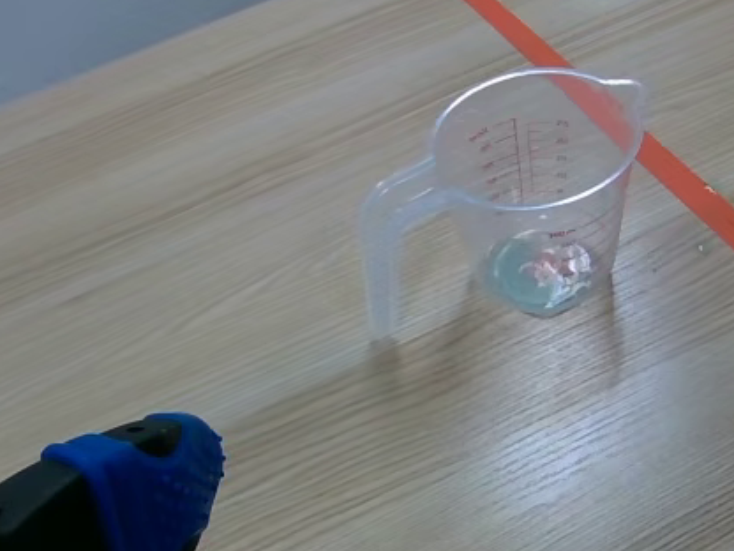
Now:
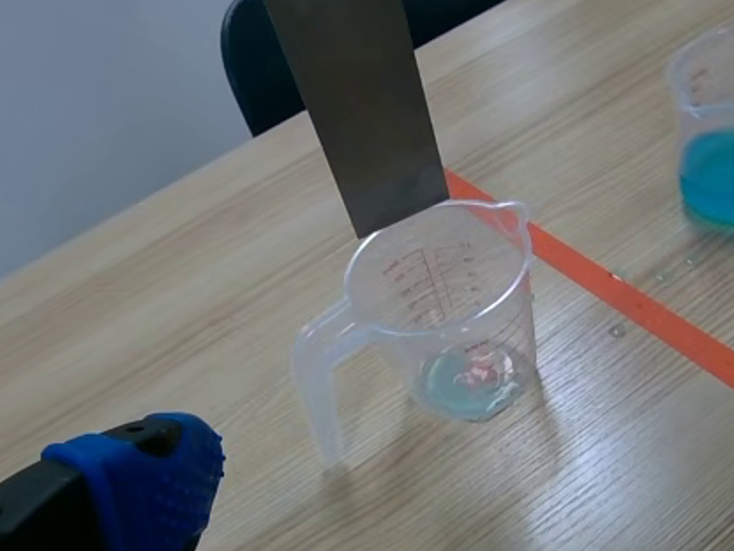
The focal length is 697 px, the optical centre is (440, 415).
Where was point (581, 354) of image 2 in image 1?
[661, 264]
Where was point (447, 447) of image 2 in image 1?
[504, 338]
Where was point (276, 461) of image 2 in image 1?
[322, 324]
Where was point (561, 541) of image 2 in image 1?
[610, 453]
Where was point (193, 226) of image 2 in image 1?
[260, 62]
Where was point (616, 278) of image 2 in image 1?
[711, 190]
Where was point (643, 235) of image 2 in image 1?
out of view
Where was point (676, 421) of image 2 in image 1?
out of view
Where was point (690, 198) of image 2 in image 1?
out of view
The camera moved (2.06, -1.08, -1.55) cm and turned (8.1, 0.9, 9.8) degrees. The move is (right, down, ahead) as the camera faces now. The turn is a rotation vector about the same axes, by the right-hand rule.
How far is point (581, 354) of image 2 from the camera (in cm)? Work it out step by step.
Match in image 1: (661, 264)
Lens distortion: small
With the camera's turn undone = (661, 264) rotated by (-8.1, -0.9, -9.8) degrees = (624, 332)
Disparity in x = 624 - 581 = 43 px
Pixels from centre = 624 - 440 = 184 px
Depth = (focal length * move right - pixels from centre * move ahead) / disparity = (697 * 2.06 - 184 * (-1.55)) / 43 = (1435.82 - (-285.2)) / 43 = 1721.02 / 43 = 40.0 cm
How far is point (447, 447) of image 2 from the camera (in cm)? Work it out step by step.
Match in image 1: (504, 338)
Lens distortion: small
With the camera's turn undone = (504, 338) rotated by (-8.1, -0.9, -9.8) degrees = (487, 428)
Disparity in x = 487 - 447 = 40 px
Pixels from centre = 487 - 440 = 47 px
Depth = (focal length * move right - pixels from centre * move ahead) / disparity = (697 * 2.06 - 47 * (-1.55)) / 40 = (1435.82 - (-72.85)) / 40 = 1508.67 / 40 = 37.7 cm
